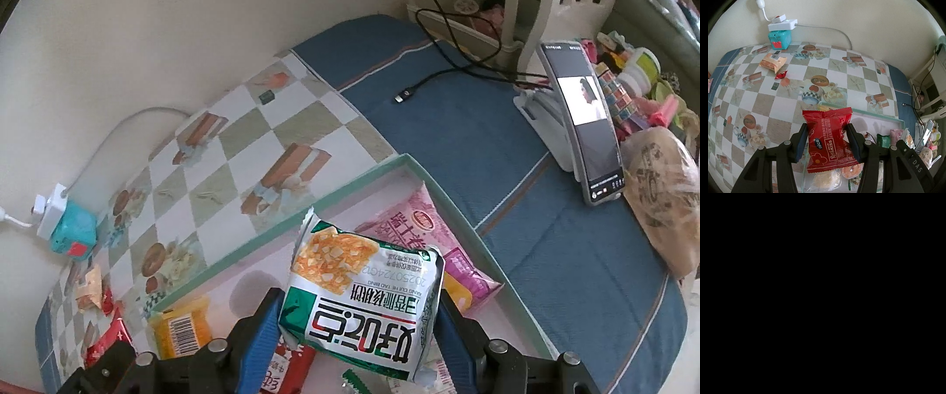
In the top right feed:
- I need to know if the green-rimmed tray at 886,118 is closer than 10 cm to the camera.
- no
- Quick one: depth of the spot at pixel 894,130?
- 21.1 cm
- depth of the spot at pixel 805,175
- 15.6 cm
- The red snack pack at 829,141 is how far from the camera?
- 9.2 cm
